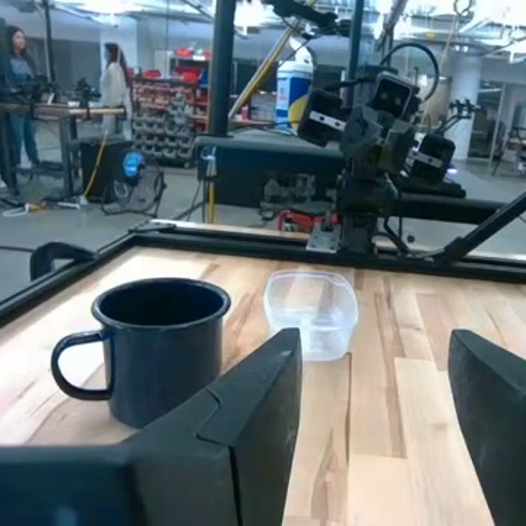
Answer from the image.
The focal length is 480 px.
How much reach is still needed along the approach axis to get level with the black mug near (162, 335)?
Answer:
192 mm
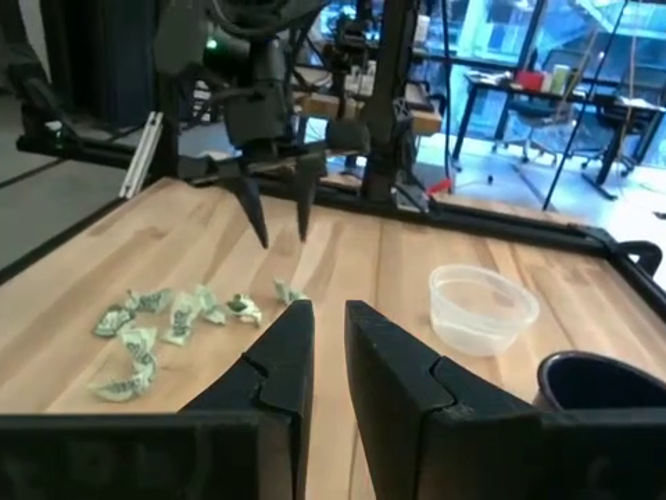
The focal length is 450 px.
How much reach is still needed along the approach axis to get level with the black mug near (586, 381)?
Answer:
163 mm
